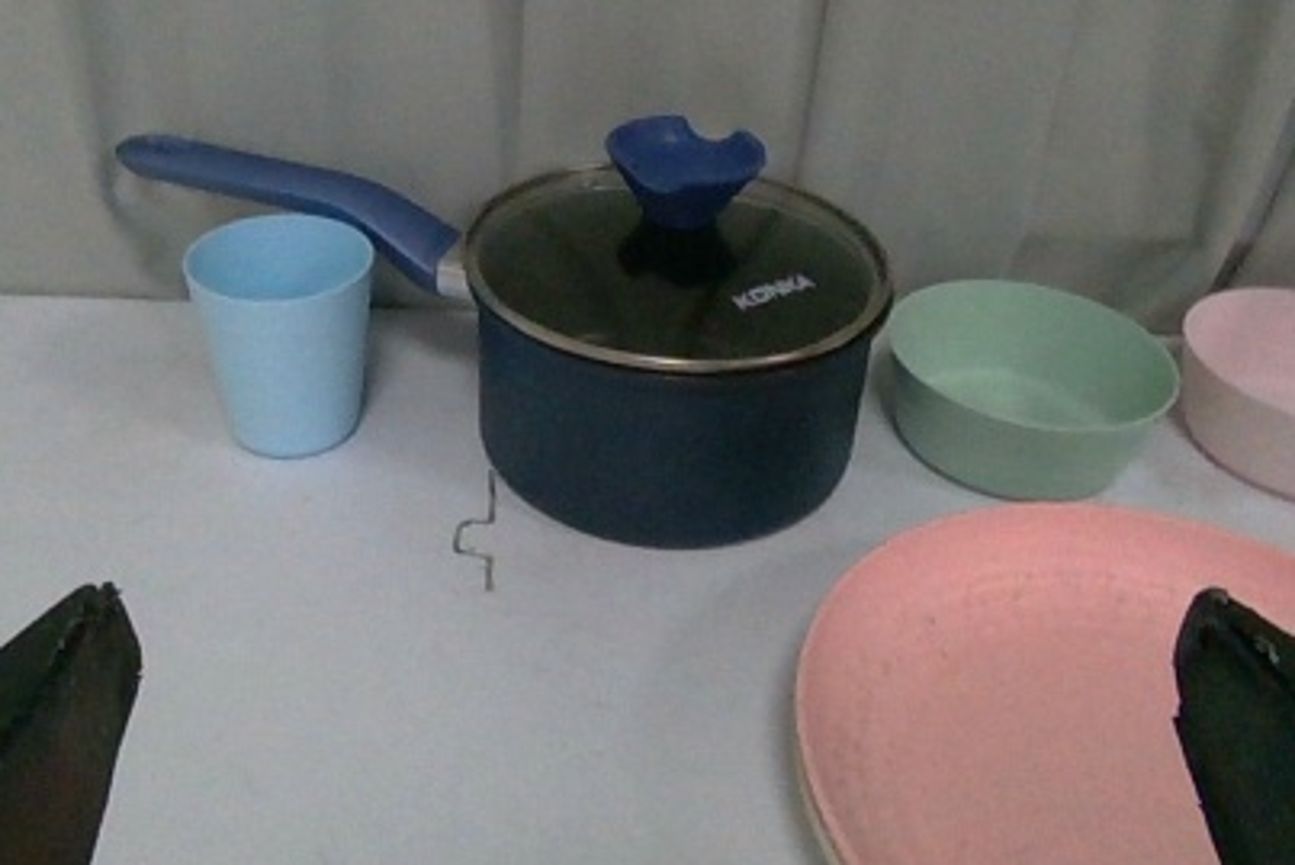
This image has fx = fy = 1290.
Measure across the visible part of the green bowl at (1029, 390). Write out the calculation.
Actual size ≈ 11.5 cm
Edges: (891, 389), (1177, 389)
Size in the image = 1177 − 891 = 286 px
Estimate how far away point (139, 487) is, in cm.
52.9
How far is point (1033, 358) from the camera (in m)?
0.593
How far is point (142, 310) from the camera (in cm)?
64.5
